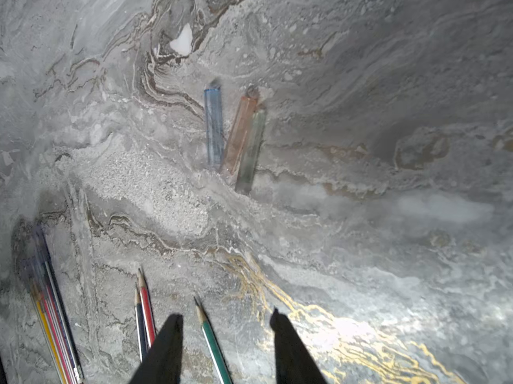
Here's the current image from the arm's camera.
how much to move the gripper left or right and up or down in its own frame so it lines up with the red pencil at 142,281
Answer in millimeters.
The gripper should go 81 mm left and 94 mm down.

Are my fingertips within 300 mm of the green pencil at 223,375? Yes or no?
yes

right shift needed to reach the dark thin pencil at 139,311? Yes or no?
no

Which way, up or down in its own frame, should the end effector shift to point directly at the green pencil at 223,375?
The gripper should go down.

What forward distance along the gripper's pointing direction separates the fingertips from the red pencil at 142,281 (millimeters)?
Roughly 111 mm ahead of the tips.

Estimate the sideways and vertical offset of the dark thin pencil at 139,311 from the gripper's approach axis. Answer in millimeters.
Go 86 mm left and 122 mm down.

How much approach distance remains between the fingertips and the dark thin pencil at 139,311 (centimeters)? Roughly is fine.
11 cm from the fingertips.

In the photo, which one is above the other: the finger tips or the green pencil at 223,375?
The finger tips appear above the green pencil at 223,375 in the photo.

